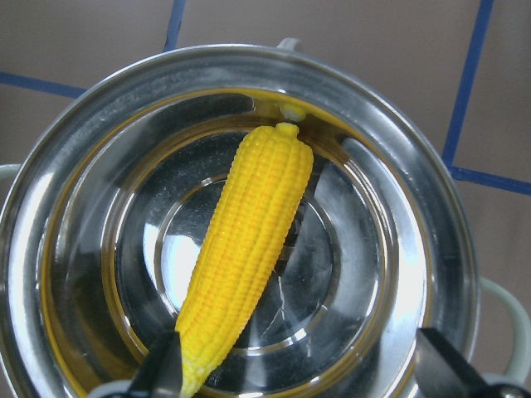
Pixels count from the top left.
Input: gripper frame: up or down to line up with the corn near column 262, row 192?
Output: up
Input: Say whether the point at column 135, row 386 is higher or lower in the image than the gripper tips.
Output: lower
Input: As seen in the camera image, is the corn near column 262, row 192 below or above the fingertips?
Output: above
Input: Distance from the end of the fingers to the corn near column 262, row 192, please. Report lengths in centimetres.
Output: 9.4
